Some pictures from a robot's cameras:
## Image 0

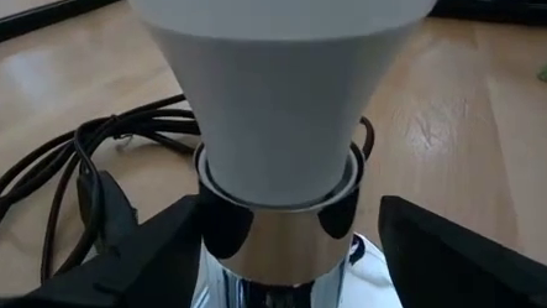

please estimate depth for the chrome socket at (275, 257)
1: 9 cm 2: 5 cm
1
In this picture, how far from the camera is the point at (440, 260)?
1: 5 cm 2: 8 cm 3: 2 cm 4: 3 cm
2
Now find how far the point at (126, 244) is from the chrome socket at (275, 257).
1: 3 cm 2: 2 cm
1
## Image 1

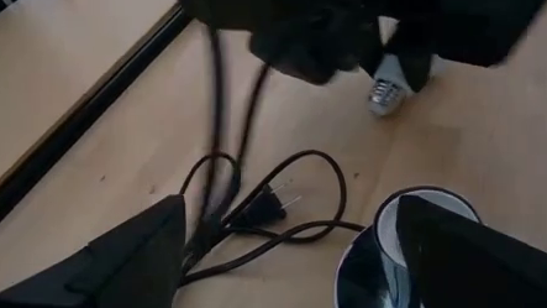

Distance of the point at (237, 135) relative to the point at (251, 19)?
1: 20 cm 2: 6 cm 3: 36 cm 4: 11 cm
1
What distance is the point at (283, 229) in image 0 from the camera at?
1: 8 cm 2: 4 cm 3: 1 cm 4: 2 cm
1
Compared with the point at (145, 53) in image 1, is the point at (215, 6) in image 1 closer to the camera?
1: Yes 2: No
1
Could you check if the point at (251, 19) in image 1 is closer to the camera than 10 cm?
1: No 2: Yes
1
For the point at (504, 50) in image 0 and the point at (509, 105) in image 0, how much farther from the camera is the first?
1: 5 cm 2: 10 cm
2
